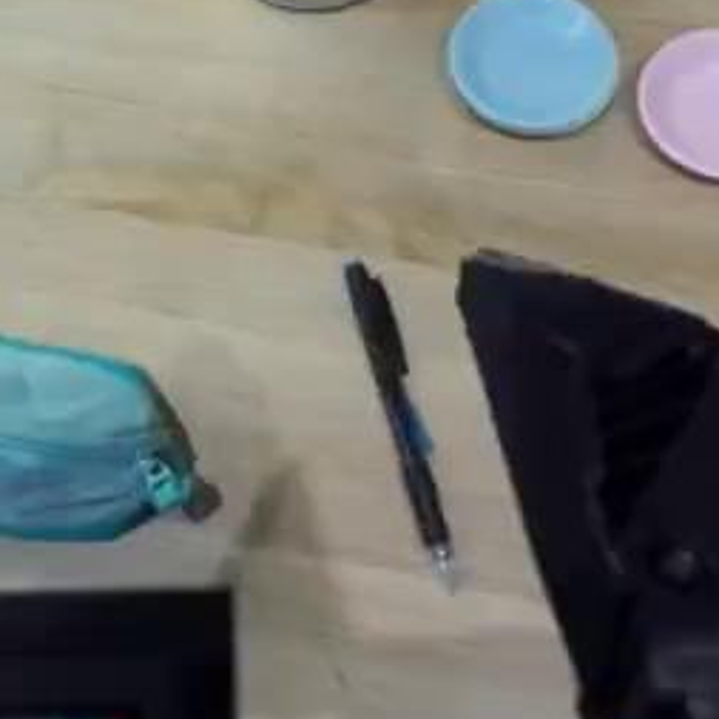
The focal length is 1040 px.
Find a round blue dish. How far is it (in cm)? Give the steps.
Position in the image: (530, 49)
Edge pixels: (450, 62), (618, 62)
Size in pixels = 618 - 450 = 168 px
Physical size ~ 7.8 cm
Depth = focal length * physical size / size in pixels = 1040 * 7.8 / 168 = 48.3 cm
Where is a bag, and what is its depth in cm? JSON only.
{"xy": [75, 464], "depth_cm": 39.2}
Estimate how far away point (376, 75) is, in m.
0.524
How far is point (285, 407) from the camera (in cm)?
46.5
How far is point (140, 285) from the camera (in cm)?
49.5
